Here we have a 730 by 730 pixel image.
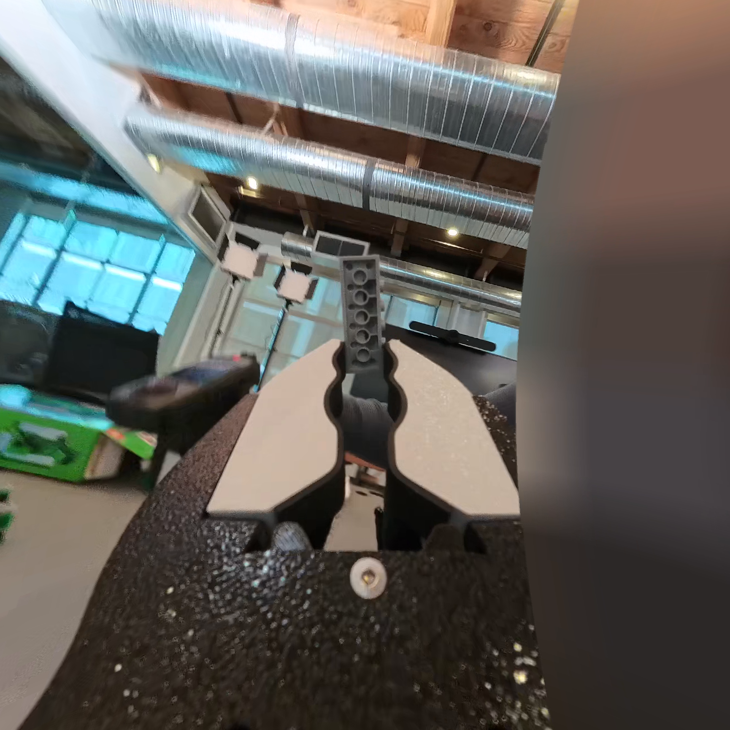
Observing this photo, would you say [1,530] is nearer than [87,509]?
Yes

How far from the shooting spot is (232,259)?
81.56 inches

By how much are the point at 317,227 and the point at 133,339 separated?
3469 millimetres

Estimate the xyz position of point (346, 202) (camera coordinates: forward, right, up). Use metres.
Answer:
(2.826, -0.174, 1.496)

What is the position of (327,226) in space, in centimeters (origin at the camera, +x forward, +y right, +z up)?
(440.2, -54.4, 198.7)

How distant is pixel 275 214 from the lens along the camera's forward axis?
4377 mm

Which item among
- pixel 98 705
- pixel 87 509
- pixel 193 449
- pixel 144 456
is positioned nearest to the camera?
pixel 98 705

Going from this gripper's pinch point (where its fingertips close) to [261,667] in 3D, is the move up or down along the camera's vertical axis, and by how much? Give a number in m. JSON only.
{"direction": "down", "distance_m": 0.049}

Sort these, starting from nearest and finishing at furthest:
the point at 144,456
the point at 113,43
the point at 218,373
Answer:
the point at 218,373 → the point at 144,456 → the point at 113,43

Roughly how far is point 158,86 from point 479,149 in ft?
9.77

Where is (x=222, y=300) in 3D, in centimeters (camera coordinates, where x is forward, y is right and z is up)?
(452.6, -210.4, 95.2)

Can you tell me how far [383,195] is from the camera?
2591 mm

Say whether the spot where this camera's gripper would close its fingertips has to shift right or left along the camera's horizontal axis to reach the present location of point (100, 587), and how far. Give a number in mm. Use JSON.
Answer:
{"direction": "left", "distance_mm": 44}

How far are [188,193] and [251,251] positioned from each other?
2183 mm

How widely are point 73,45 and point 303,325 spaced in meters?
3.21

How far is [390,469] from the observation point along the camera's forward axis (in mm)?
73

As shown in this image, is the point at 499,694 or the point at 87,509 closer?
the point at 499,694

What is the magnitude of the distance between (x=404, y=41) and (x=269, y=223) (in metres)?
3.15

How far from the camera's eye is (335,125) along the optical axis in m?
2.94

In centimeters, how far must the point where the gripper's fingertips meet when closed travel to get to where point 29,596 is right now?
32.5

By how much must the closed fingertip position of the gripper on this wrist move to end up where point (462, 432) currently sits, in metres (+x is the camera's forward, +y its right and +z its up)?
(-0.062, 0.026, -0.027)

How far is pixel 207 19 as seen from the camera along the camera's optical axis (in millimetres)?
1816

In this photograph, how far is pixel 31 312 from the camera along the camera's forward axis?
119.16 inches

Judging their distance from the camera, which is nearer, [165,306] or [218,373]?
[218,373]

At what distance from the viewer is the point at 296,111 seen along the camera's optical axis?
286.0cm

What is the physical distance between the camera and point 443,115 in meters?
1.93

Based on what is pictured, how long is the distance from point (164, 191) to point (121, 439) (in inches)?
149.29
